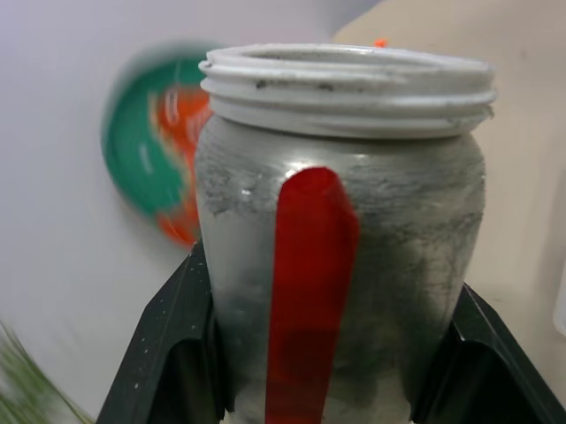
Query: What's the camera's distance to the surface at (x=183, y=295)?
[A] 12 millimetres
[B] 21 millimetres
[C] 65 millimetres
[D] 37 millimetres
Result: C
Query: Depth estimate for the surface at (x=561, y=234), please.
[A] 23 millimetres
[B] 49 millimetres
[C] 103 millimetres
[D] 217 millimetres
Result: D
Query: Give me the range from the camera to the surface at (x=187, y=300).
[A] 40 millimetres
[B] 64 millimetres
Result: B
Query: What's the straight distance from the surface at (x=181, y=288) over to the surface at (x=541, y=191)?
[A] 868 millimetres
[B] 401 millimetres
[C] 590 millimetres
[D] 272 millimetres
Result: D
Query: Could you tell me how far apart the surface at (x=561, y=234) and the surface at (x=526, y=251) really are (millimetres)?
Result: 22 millimetres
Query: Distance from the surface at (x=19, y=353) to the surface at (x=183, y=295)?
[A] 353 millimetres
[B] 764 millimetres
Result: A
Query: Is the separation between the surface at (x=541, y=191) and the camera under 100 millimetres?
[A] Yes
[B] No
Result: B
